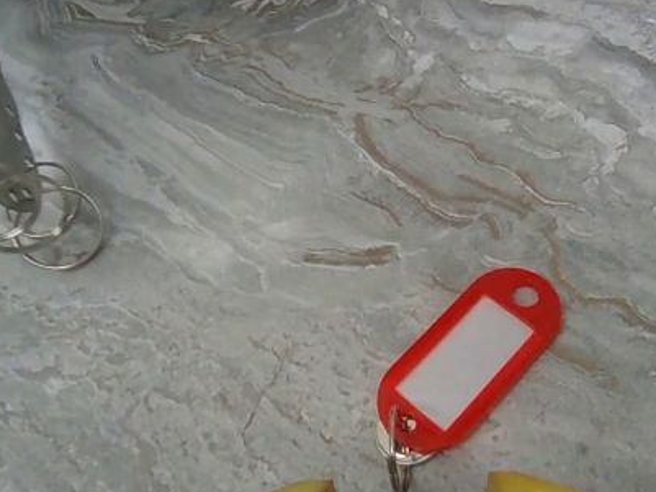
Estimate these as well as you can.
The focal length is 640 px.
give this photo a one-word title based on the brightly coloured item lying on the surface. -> tag
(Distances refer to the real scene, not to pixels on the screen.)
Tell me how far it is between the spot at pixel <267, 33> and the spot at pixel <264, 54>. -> approximately 1.1 centimeters
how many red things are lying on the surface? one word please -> one
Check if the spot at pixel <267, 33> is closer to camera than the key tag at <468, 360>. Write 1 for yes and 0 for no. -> 0
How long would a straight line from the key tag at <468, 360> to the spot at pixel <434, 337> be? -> approximately 0.9 centimeters
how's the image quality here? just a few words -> a bit soft and grainy
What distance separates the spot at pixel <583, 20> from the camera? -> approximately 18.7 centimeters
